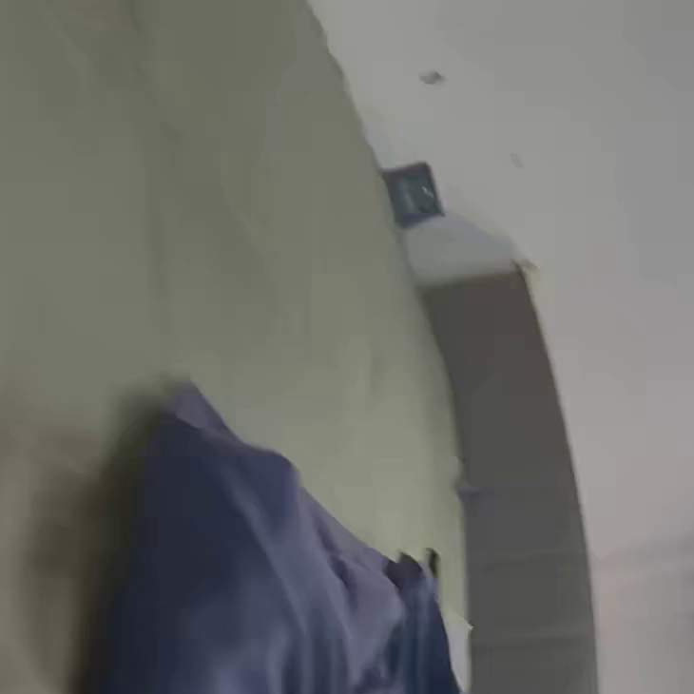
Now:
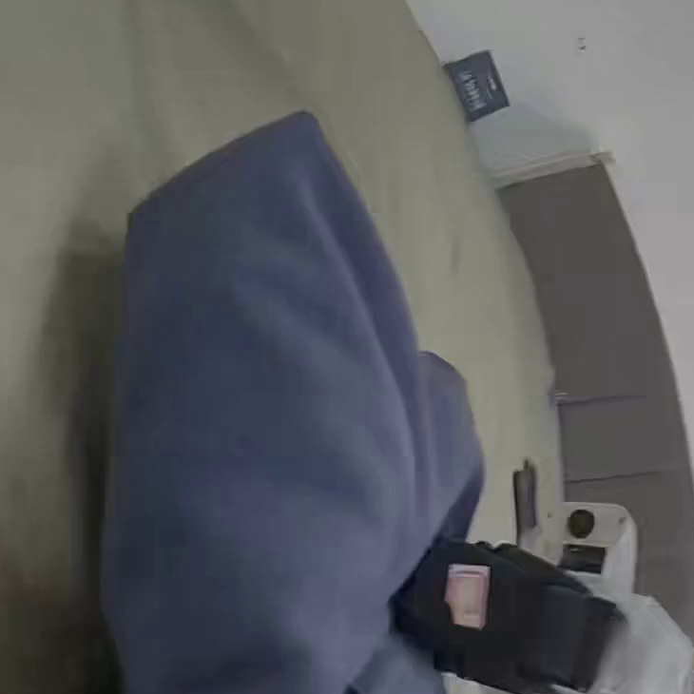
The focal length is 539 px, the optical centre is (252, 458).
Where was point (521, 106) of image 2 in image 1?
[452, 216]
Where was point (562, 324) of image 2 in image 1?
[471, 421]
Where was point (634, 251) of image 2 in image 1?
[544, 354]
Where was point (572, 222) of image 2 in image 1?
[489, 325]
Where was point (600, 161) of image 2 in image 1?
[521, 268]
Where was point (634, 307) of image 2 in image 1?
[540, 407]
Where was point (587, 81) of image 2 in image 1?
[516, 193]
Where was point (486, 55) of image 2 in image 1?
[424, 166]
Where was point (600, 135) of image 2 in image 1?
[523, 244]
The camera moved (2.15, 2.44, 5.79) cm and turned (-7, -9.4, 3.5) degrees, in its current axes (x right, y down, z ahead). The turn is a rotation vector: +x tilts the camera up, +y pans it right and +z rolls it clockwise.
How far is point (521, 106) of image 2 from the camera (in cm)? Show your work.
Match in image 1: (452, 216)
Lens distortion: too large to triangulate
Estimated depth ≈ 101.2 cm
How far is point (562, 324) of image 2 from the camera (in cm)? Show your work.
Match in image 1: (471, 421)
Lens distortion: too large to triangulate
Estimated depth ≈ 99.4 cm
